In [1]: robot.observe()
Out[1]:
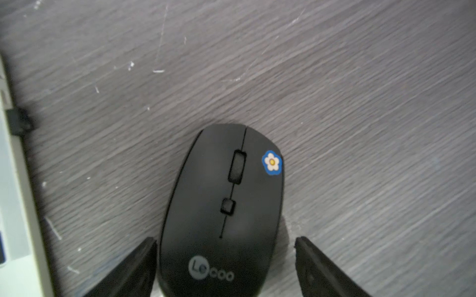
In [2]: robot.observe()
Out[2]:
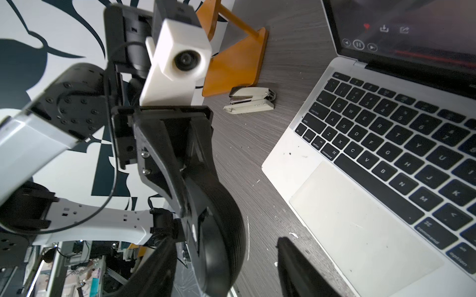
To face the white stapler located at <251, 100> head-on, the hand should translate 1.8 inches right and 0.5 inches up.
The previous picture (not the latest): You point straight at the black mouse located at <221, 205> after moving 0.2 inches left and 1.2 inches up.
